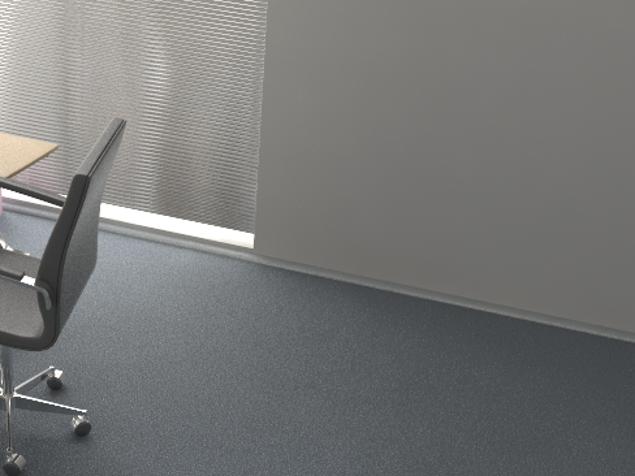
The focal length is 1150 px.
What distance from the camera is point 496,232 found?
4755mm

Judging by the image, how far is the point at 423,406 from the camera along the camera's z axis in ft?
13.8

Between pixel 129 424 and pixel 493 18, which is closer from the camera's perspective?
pixel 129 424

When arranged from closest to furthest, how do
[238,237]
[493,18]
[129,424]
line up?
[129,424], [493,18], [238,237]

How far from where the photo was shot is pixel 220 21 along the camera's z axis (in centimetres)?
482

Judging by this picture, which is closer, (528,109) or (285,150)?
(528,109)

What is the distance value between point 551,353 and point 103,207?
2175 millimetres

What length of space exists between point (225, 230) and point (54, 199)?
152 cm

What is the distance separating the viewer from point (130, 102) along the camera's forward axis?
5.10 m

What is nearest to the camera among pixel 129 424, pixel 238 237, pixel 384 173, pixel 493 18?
pixel 129 424

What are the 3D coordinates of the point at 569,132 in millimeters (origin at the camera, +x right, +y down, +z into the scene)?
(985, -415, 4491)

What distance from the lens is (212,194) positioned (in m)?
5.17

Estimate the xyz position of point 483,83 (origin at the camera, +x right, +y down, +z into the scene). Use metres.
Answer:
(0.65, -0.61, 4.51)

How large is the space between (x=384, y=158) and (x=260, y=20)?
0.77 meters

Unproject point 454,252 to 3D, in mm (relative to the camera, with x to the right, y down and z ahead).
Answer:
(577, 62, 4848)

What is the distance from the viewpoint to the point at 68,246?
3362 mm

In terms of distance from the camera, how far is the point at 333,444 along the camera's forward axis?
397 cm

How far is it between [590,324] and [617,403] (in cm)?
54

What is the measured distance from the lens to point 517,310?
4.86m

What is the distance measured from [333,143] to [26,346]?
1.76 m

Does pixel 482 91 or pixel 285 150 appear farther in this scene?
pixel 285 150

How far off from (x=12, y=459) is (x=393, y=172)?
195cm

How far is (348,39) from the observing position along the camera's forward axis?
461cm
